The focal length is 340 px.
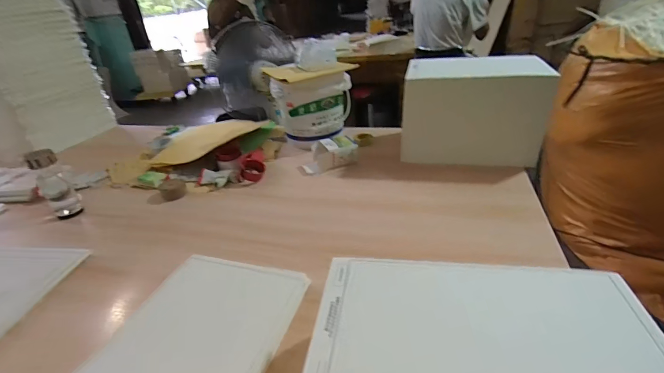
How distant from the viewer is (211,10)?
2.475 m

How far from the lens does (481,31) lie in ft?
7.505

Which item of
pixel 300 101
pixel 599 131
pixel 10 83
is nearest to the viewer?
pixel 300 101

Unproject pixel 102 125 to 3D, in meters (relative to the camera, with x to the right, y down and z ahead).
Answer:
(-1.007, -0.267, 1.511)

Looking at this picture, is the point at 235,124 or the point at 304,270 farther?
the point at 235,124

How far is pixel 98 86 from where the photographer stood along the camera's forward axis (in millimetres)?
1509

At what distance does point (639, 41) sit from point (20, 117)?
2352 millimetres

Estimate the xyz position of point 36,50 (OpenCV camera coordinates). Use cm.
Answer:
(-112.2, -51.6, 130.9)

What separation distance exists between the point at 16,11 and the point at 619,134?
230.2 centimetres

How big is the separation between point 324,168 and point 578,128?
1.186m

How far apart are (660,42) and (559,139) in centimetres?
48.0

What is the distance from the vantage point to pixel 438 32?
7.065 ft

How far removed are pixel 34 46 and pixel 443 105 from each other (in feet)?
4.934

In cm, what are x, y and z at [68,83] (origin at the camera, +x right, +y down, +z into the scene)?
(-108.2, -42.2, 141.4)

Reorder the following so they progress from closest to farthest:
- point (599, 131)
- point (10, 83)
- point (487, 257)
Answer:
point (487, 257) < point (10, 83) < point (599, 131)

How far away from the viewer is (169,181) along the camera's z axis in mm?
988

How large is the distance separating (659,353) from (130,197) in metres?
1.128

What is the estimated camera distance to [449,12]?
6.822ft

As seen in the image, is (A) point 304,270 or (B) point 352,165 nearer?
(A) point 304,270

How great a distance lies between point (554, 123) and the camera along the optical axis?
1.588m

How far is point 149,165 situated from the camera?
1108 mm

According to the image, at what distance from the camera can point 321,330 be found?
0.403m

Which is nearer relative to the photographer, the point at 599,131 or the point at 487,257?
the point at 487,257
